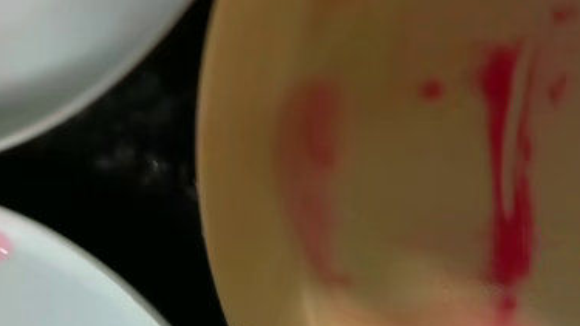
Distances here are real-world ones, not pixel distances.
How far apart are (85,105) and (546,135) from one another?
0.093 m

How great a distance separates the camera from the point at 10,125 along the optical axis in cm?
11.0

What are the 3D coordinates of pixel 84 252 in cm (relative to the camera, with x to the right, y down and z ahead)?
(-4.5, 1.9, 10.3)

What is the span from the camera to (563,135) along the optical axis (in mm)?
91

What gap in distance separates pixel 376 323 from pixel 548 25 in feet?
0.196

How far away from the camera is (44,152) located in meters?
0.116

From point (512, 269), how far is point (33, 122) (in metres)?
0.102

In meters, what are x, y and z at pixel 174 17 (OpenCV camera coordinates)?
(-0.024, -0.030, 0.102)

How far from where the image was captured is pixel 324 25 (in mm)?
94

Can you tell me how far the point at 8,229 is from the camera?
0.344 ft

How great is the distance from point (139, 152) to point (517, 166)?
0.075 m

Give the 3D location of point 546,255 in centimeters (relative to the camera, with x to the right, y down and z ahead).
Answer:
(4.4, 1.6, 9.3)

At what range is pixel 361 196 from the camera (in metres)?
0.097

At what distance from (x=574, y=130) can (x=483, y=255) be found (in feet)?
0.084

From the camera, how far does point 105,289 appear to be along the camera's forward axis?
103mm

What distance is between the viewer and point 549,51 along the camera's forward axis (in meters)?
0.090

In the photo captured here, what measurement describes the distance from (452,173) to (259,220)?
0.036m

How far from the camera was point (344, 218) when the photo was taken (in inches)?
3.85
